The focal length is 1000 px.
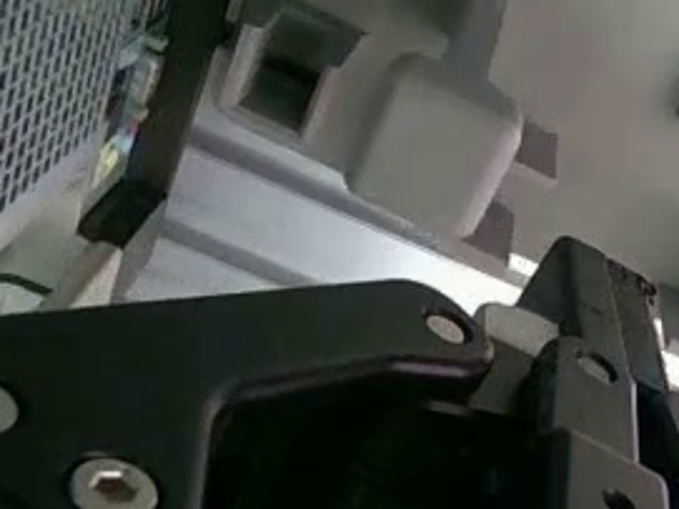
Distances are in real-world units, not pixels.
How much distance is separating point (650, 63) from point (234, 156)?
14.8cm

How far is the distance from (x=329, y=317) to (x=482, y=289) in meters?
0.271

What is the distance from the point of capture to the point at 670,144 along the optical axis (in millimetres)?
327

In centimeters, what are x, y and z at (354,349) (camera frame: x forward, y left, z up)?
(10.5, -0.2, -1.0)

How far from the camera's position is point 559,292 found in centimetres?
15.0

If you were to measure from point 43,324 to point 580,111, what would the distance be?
26.6 centimetres

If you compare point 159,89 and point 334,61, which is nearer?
point 334,61

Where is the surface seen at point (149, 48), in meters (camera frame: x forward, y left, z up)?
(0.325, 0.056, 0.062)

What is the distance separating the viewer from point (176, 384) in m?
0.089

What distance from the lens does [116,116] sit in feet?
1.057

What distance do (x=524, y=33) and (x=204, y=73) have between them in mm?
106

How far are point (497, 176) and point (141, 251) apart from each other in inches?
7.45

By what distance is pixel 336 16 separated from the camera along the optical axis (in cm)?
33.3

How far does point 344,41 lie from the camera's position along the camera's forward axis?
321mm

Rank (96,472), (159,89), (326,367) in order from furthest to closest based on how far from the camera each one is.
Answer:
(159,89)
(326,367)
(96,472)

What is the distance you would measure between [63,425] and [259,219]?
0.299 metres

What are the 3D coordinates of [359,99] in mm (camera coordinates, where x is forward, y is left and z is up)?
(343, -8, 52)

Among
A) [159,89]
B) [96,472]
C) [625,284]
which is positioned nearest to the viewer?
[96,472]

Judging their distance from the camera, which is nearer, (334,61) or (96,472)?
(96,472)

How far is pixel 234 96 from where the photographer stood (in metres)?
0.310

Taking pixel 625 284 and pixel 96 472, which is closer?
pixel 96 472

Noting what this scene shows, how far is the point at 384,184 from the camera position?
0.665 feet

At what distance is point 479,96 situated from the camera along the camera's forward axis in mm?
197
